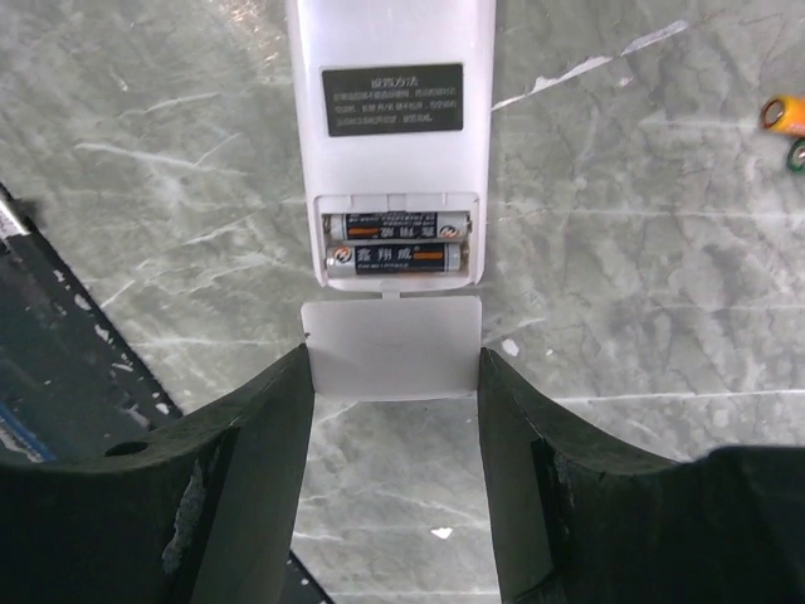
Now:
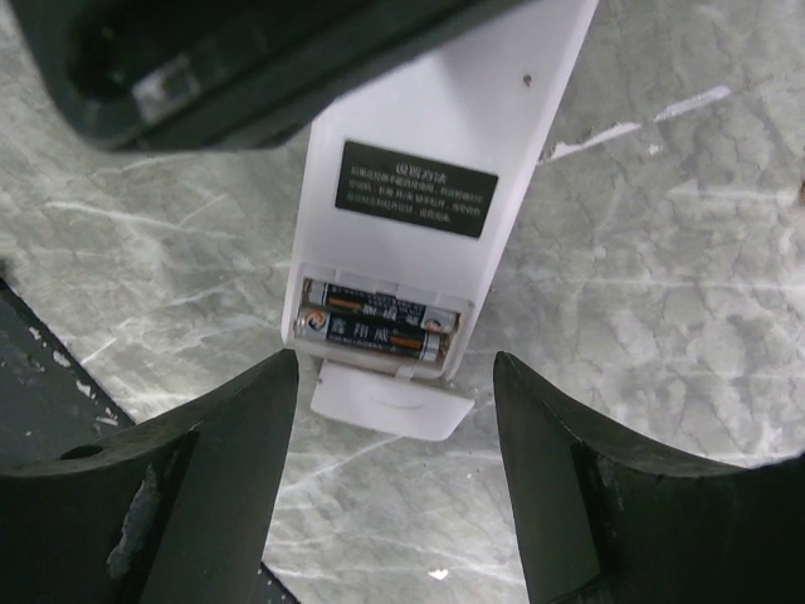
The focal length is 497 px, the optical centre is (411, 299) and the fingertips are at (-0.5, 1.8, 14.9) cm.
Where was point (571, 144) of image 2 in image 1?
[549, 78]
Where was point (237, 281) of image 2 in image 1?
[248, 218]
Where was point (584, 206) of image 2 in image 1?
[564, 138]
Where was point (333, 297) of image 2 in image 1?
[352, 228]
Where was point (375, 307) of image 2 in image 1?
[391, 228]
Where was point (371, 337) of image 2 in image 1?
[396, 259]
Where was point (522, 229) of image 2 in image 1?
[509, 162]
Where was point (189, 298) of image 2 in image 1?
[203, 237]
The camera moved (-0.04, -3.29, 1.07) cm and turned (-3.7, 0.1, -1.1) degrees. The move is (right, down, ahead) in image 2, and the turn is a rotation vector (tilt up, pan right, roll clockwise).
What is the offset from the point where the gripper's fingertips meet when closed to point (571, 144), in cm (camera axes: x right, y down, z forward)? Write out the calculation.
In image 1: (549, 78)
Lens distortion: small
Without the rotation = (549, 78) rotated by (3.7, -0.1, 1.1) degrees = (557, 41)
Disparity in y = 41 - 144 = -103 px
Pixels from centre = 41 - 299 = -258 px
Depth = (focal length * move down - pixels from centre * move ahead) / disparity = (497 * (-3.29) - (-258) * 1.07) / (-103) = (-1635.13 - (-276.06)) / (-103) = -1359.07 / (-103) = 13.2 cm
Right of the camera = (x - centre x) * depth / focal length = (571 - 411) * 13.2 / 497 = 4.2 cm
Down from the camera = (y - centre y) * depth / focal length = (144 - 299) * 13.2 / 497 = -4.1 cm
Offset = (right, down, depth) - fingertips = (4.2, -4.1, 13.2) - (-0.5, 1.8, 14.9) = (4.7, -5.9, -1.7) cm
Would the fingertips close on that exact spot? no
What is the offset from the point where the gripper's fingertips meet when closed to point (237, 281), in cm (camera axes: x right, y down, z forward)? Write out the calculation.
In image 1: (248, 218)
Lens distortion: small
Without the rotation = (248, 218) rotated by (3.7, -0.1, 1.1) degrees = (247, 181)
Disparity in y = 181 - 281 = -100 px
Pixels from centre = 181 - 299 = -118 px
Depth = (focal length * move down - pixels from centre * move ahead) / disparity = (497 * (-3.29) - (-118) * 1.07) / (-100) = (-1635.13 - (-126.26)) / (-100) = -1508.87 / (-100) = 15.1 cm
Right of the camera = (x - centre x) * depth / focal length = (237 - 411) * 15.1 / 497 = -5.3 cm
Down from the camera = (y - centre y) * depth / focal length = (281 - 299) * 15.1 / 497 = -0.5 cm
Offset = (right, down, depth) - fingertips = (-5.3, -0.5, 15.1) - (-0.5, 1.8, 14.9) = (-4.8, -2.3, 0.2) cm
Would the fingertips close on that exact spot? no
